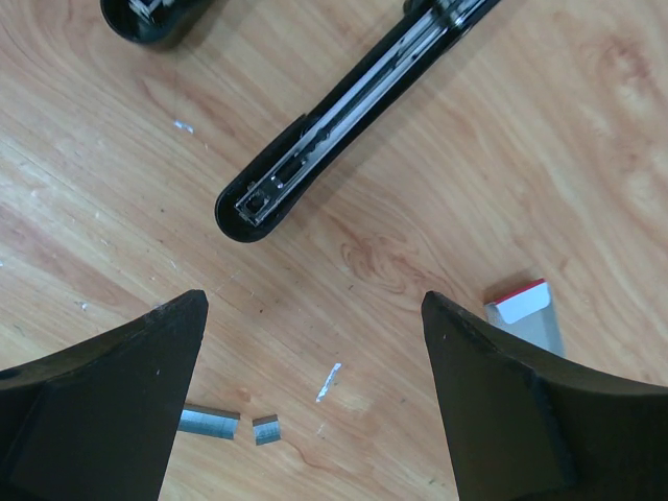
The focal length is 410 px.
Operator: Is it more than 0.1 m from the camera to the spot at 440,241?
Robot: yes
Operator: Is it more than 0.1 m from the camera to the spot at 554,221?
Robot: yes
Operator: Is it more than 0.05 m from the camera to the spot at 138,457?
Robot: yes
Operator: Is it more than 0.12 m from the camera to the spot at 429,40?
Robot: yes
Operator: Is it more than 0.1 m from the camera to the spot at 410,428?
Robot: yes
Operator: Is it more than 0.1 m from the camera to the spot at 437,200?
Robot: yes
